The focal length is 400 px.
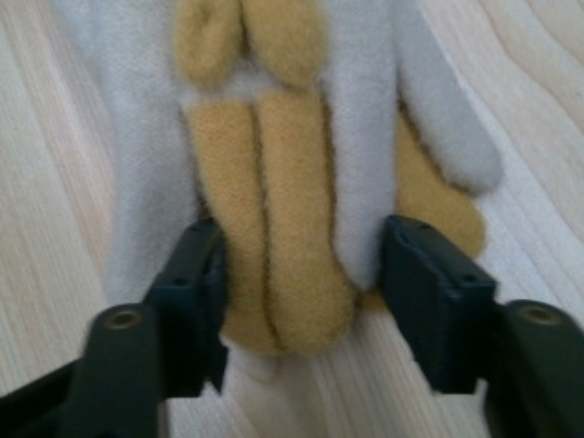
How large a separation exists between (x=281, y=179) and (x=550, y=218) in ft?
0.28

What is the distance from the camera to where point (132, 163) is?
0.09 meters

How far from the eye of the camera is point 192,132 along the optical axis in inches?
3.62

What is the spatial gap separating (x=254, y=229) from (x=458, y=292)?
0.139 ft

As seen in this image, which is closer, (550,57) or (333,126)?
(333,126)

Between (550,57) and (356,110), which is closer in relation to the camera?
(356,110)

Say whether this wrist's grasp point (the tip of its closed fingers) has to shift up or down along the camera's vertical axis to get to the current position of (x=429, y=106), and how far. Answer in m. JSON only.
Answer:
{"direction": "up", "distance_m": 0.033}

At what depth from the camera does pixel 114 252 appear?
0.293 feet

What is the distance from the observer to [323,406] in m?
0.11

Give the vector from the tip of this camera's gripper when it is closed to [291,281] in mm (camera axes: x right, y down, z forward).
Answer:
(-3, 7, -26)

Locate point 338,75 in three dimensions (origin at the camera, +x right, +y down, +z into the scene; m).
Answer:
(0.010, -0.030, 0.084)

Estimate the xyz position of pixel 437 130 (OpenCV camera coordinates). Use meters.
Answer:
(0.034, -0.021, 0.096)

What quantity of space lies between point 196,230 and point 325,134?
0.04 meters

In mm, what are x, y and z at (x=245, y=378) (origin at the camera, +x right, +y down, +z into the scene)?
(-14, 47, 115)

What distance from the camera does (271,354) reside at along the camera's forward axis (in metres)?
0.12

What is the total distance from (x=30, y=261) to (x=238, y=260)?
0.257 ft

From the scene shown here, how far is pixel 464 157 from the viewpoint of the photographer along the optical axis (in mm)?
98

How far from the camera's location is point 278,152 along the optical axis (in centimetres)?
8.8

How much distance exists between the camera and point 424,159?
0.10 m

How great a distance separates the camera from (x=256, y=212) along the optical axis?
0.284 feet

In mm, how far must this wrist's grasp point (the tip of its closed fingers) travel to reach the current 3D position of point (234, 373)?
43

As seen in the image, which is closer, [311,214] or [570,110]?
[311,214]

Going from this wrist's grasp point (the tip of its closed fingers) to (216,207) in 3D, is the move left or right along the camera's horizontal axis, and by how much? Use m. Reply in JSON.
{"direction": "left", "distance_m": 0.020}

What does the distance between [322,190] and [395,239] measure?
0.73 inches

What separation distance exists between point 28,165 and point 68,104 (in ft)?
0.08
